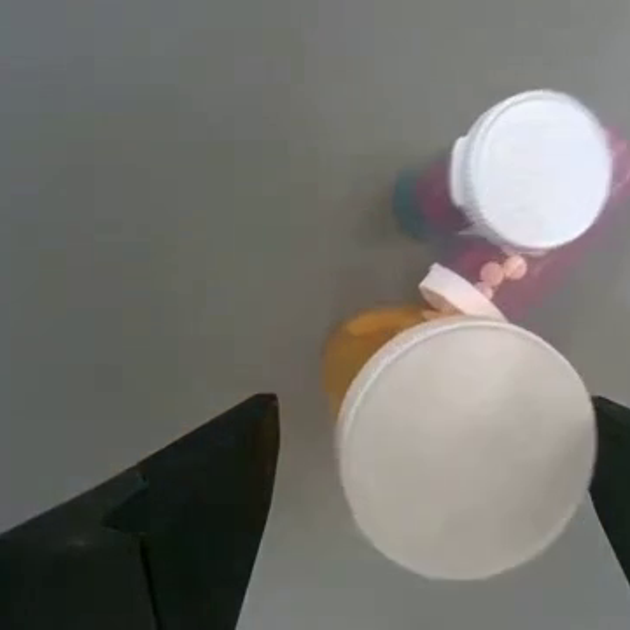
Suppose you tipped the photo onto its side so its top edge faced right. Which of the white cap seen at (x=466, y=445) or the pink bottle seen at (x=532, y=167) would sit nearer the right edge? the pink bottle
Where would you grab the white cap seen at (x=466, y=445), its left or right side, to pull it out toward the nearest side edge of the image? right
